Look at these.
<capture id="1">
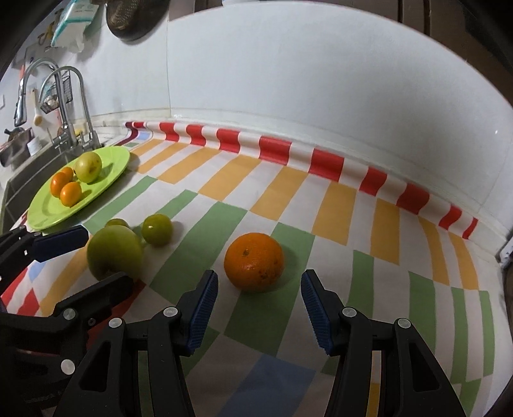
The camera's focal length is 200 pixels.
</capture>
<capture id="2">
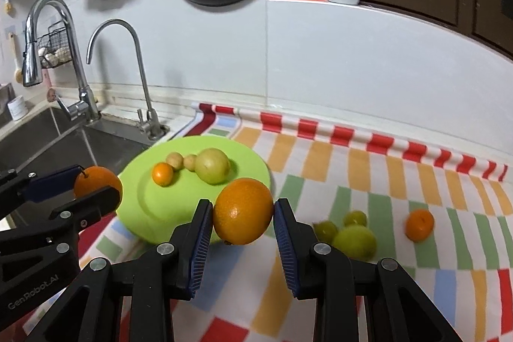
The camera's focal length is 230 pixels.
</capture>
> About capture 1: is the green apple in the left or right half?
Left
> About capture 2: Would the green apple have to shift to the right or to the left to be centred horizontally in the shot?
Left
